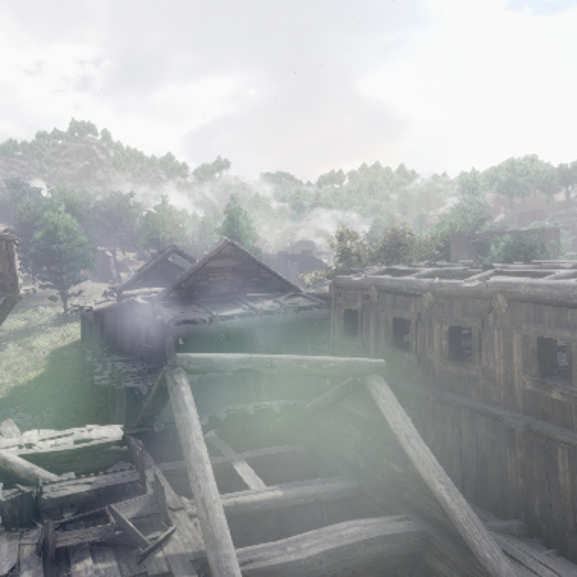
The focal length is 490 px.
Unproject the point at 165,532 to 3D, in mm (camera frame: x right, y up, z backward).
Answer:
(-2395, -4611, -9199)

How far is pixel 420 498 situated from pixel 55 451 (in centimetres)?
950

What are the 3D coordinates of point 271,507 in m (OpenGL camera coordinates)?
(-0.47, -4.84, -11.10)

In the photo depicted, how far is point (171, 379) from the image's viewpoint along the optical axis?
32.9ft

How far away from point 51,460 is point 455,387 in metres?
11.1

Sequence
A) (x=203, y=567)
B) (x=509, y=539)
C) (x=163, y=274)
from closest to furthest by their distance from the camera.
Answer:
(x=203, y=567) < (x=509, y=539) < (x=163, y=274)

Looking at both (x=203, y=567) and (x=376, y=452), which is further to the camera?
(x=376, y=452)

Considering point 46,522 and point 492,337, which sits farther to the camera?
point 492,337

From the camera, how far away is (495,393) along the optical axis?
12.3 metres

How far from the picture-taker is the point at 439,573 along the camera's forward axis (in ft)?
32.5

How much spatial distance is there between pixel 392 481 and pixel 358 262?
19.9m

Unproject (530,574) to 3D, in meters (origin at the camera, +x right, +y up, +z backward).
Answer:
(4.14, -5.03, -9.63)

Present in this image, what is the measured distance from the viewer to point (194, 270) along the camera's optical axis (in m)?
24.6

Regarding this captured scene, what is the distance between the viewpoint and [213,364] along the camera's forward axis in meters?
10.6

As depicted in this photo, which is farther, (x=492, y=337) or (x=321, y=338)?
(x=321, y=338)

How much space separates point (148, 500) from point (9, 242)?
1569 centimetres

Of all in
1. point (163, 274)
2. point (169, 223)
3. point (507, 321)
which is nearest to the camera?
point (507, 321)

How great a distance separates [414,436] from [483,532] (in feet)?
6.86

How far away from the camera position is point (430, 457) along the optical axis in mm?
10523

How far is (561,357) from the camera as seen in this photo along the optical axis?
1769 centimetres

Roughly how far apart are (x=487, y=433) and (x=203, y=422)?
6.90 meters

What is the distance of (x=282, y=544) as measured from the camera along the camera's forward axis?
369 inches

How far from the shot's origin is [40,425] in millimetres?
22574
